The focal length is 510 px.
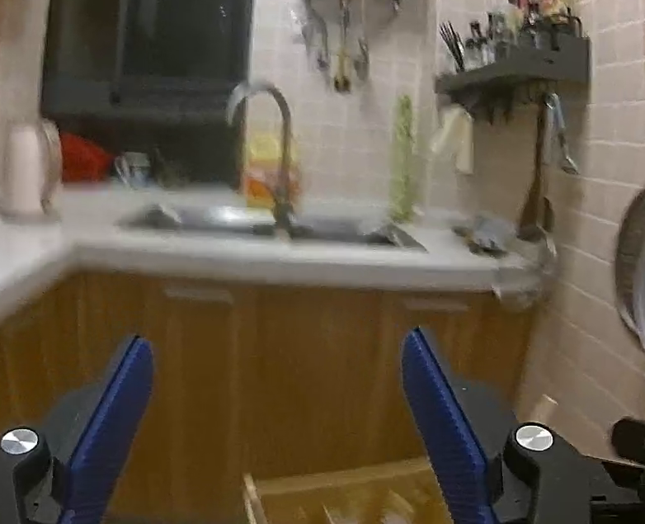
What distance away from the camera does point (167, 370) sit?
1.058 m

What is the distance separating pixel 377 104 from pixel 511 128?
45.8cm

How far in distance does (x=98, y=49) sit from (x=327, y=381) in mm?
1267

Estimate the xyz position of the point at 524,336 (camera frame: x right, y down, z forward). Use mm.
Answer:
(475, 180, 1124)

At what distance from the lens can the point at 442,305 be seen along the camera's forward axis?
1.076 meters

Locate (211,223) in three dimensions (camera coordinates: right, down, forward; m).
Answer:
(-0.301, -0.104, 1.355)

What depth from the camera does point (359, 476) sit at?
30.5cm

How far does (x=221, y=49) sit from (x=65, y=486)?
160.6 cm

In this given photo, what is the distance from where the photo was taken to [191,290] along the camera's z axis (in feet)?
3.326

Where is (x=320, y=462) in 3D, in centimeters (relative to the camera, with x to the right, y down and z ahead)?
(0.2, 48.3, 115.7)

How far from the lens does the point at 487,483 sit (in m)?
0.079

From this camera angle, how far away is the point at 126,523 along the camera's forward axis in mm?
1211

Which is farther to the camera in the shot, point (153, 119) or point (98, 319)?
point (153, 119)

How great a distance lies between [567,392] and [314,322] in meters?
0.563

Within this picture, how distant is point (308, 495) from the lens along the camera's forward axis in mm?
284

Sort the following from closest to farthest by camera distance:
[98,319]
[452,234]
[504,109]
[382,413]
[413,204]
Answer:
[98,319] → [382,413] → [504,109] → [452,234] → [413,204]

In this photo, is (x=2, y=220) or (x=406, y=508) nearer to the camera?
(x=406, y=508)

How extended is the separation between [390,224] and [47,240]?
36.87 inches

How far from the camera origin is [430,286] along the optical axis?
1057 millimetres

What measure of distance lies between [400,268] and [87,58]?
4.037ft

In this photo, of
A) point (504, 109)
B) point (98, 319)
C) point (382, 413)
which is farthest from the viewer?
point (504, 109)

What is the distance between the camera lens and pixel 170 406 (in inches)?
42.64

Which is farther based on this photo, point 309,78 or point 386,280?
point 309,78
